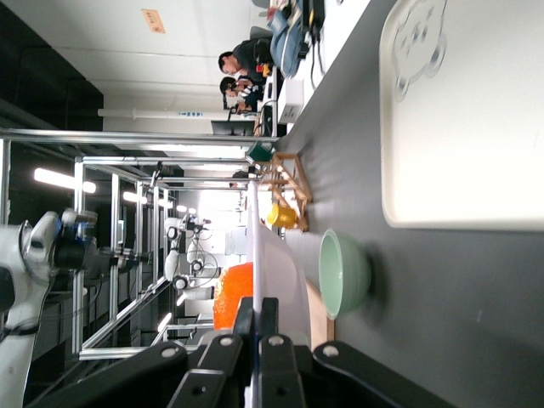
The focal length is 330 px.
(1) Distance from the point at (346, 339) to the point at (407, 93)? (Unit: inches)
Solution: 17.1
(2) Can you tell how much farther the camera is from the point at (42, 133) than from the point at (466, 143)? (Unit: inches)
Solution: 36.7
(3) How far from the camera would you say the point at (385, 66) is? (Unit: inches)
Solution: 17.3
(4) What's the z-distance of the point at (346, 339) from the camera? (Unit: inches)
Solution: 23.6
